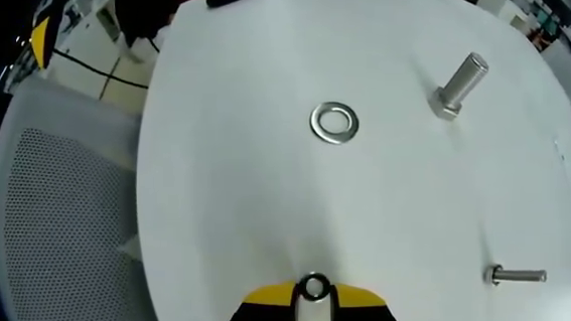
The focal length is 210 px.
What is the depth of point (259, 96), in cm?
15.6
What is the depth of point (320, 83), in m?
0.160
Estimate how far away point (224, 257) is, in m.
0.126
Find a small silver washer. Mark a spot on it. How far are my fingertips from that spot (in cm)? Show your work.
Where the fingertips would meet: at (312, 290), depth ≈ 12.5 cm
Small silver washer: at (336, 138), depth ≈ 14.6 cm
Forward = object depth - fingertip depth = 14.6 - 12.5 = 2.1 cm
Right of the fingertips ≈ 1.8 cm
Down from the fingertips ≈ -10.0 cm
Straight-line distance = sqrt(forward^2 + right^2 + down^2) = sqrt(2.1^2 + 1.8^2 + (-10.0)^2) = 10.4 cm
